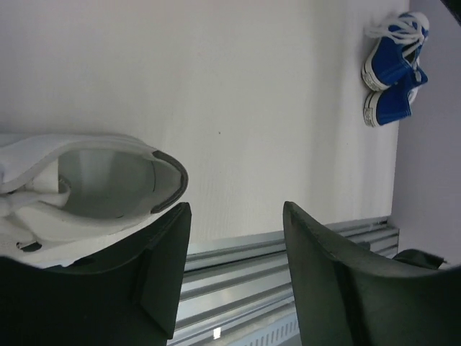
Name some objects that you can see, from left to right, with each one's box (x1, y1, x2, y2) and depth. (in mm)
white shoe: [0, 134, 188, 257], 145 mm
blue sneaker: [362, 12, 429, 91], 492 mm
blue sneaker: [364, 66, 428, 127], 536 mm

